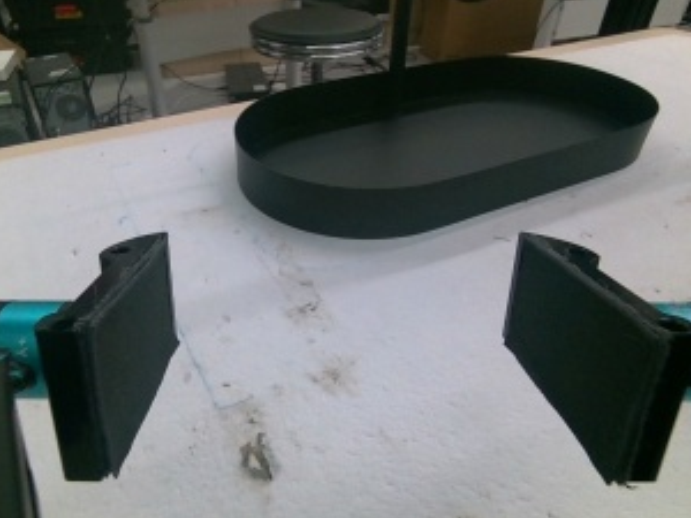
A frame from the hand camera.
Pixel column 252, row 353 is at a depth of 20.0 cm.
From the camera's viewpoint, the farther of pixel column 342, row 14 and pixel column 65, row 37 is pixel column 65, row 37.
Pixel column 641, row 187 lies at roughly 32.0 cm from the camera.
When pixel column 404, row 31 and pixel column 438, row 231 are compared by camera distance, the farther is pixel column 404, row 31.
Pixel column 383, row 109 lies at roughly 39.8 cm from the camera.
